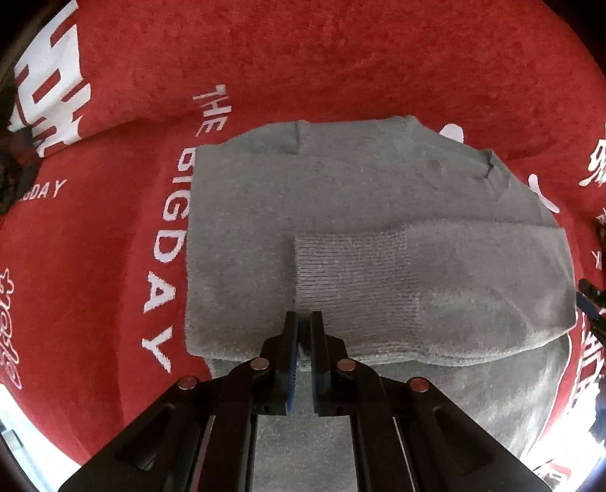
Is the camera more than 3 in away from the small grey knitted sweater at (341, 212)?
yes
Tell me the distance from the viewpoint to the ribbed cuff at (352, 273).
5.5 in
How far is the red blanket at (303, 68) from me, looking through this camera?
6.0 in
